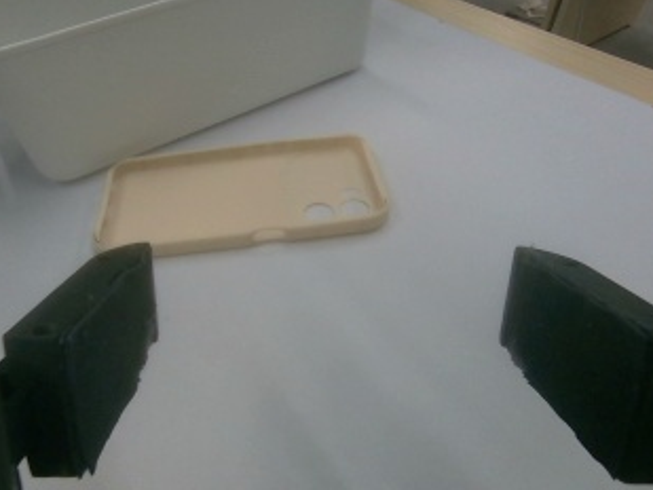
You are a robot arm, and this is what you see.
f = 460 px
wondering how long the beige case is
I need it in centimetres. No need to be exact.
Around 17 centimetres, longest side.
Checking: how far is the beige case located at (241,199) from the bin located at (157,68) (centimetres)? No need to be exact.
Best guess: 10 centimetres.
